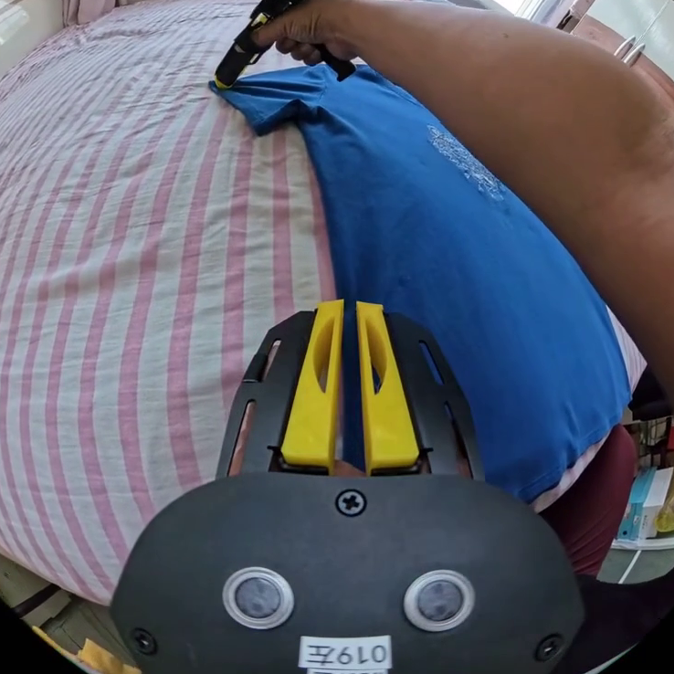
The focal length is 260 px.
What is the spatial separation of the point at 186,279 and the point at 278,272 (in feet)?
0.308

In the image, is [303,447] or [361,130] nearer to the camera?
[303,447]

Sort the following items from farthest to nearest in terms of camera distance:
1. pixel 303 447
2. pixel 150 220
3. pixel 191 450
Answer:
pixel 150 220 → pixel 191 450 → pixel 303 447

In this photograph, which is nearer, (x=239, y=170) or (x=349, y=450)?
(x=349, y=450)

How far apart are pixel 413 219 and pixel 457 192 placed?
0.418 feet

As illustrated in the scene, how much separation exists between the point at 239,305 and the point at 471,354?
0.836ft

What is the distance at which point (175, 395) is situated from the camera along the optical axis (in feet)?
0.638

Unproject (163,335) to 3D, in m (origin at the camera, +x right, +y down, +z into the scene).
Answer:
(-0.159, 0.003, 0.206)

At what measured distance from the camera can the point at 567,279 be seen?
380 mm

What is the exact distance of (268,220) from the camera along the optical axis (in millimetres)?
264

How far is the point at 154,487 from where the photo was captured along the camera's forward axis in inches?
6.65

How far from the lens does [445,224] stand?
314 millimetres

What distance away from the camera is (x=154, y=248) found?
0.731 ft

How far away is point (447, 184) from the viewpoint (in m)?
0.339

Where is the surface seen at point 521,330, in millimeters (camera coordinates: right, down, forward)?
(255, -3, 304)

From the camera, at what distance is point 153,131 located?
0.250 m

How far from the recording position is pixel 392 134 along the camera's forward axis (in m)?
0.341

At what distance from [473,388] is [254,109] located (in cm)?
51.5

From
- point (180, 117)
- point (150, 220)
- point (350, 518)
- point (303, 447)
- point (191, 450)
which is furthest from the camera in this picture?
point (180, 117)

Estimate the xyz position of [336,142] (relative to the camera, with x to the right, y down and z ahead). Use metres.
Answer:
(-0.002, -0.281, 0.307)

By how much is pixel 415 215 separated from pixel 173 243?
0.971 feet

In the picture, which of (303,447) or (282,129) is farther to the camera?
(282,129)

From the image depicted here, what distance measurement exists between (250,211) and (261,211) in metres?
0.013
